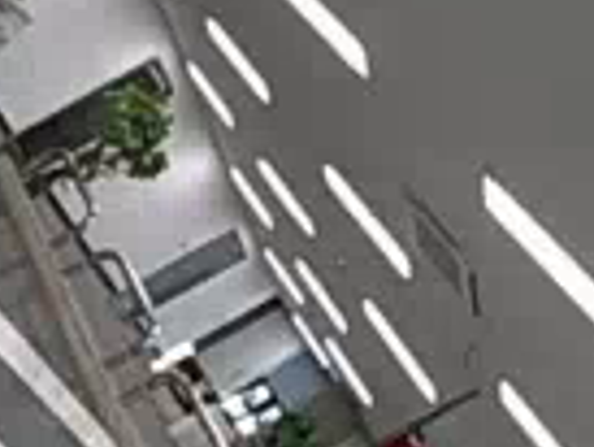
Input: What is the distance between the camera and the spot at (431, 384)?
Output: 8.32 meters
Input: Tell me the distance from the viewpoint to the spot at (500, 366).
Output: 6.62 meters
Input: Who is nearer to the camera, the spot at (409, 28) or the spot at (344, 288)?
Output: the spot at (409, 28)
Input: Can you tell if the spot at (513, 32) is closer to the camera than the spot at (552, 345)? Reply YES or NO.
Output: YES
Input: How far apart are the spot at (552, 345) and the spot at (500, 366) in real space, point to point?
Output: 1.10 meters
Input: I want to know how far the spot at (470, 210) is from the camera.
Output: 5.50 meters
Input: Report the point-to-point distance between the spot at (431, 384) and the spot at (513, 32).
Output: 4.83 meters
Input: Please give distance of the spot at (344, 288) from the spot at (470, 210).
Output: 3.56 meters
